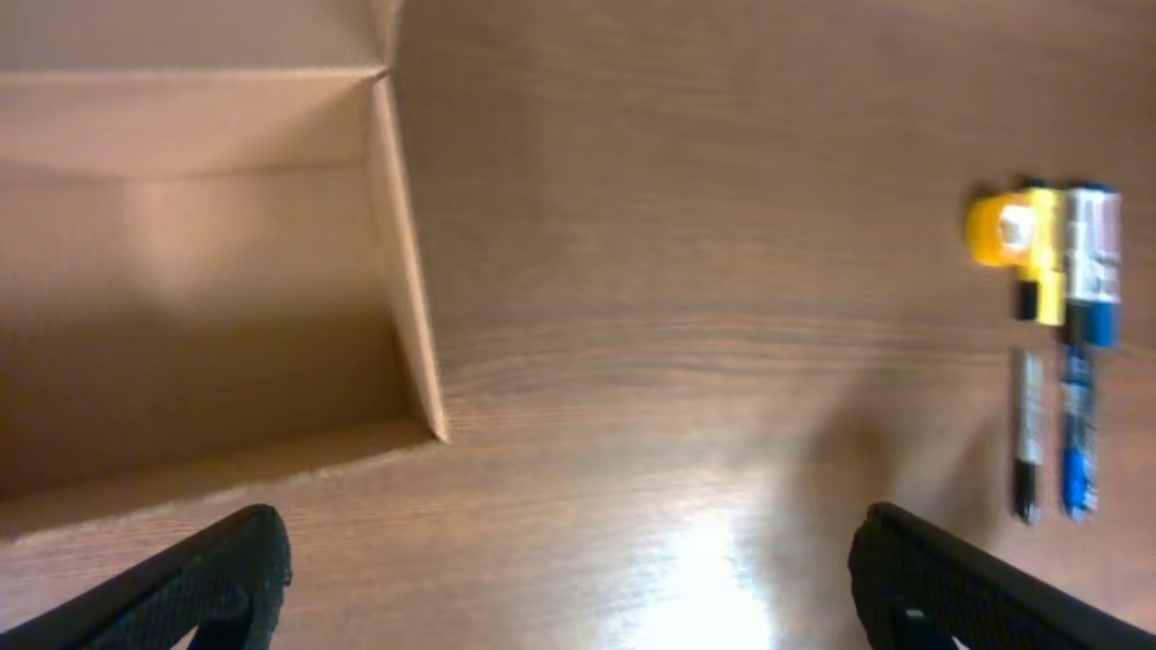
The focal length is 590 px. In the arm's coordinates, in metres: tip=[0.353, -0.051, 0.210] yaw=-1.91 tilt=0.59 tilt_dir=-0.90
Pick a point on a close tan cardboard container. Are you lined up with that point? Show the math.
Close tan cardboard container: at (219, 369)
Spot straight below the gripper: (432, 402)
Offset right in the picture ≈ -0.098 m
Offset up in the picture ≈ 0.017 m
Picture right, in the arm's axes = (cos(yaw), sin(yaw)) = (cos(-1.91), sin(-1.91)) = (-0.333, -0.943)
Picture up, in the arm's axes = (-sin(yaw), cos(yaw)) = (0.943, -0.333)
Move = offset right × picture right + offset up × picture up = -0.098 × (-0.333, -0.943) + 0.017 × (0.943, -0.333) = (0.049, 0.087) m
Goal = tip + move = (0.353, -0.051) + (0.049, 0.087) = (0.402, 0.036) m
Distance to move = √(0.049² + 0.087²) = 0.100 m
Lined up (within 0.02 m)? 0.100 ≥ 0.02, so no
